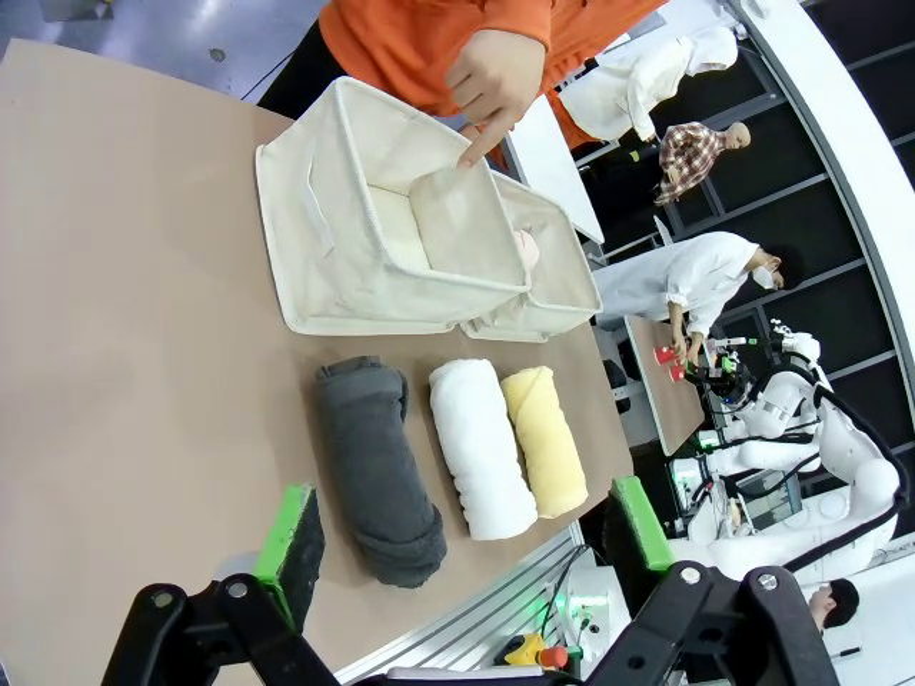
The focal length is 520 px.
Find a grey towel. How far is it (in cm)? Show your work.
Position in the image: (379, 466)
Edge pixels: (350, 359), (408, 588)
Apparent size = √((408 − 350)² + (588 − 359)²) = 236 px
True size ≈ 21.0 cm
Distance from the camera = focal length × true size ÷ apparent size = 520 × 21.0 ÷ 236 = 46.3 cm
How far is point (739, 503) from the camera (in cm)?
238.0
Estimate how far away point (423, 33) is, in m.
0.67
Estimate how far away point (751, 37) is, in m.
3.27
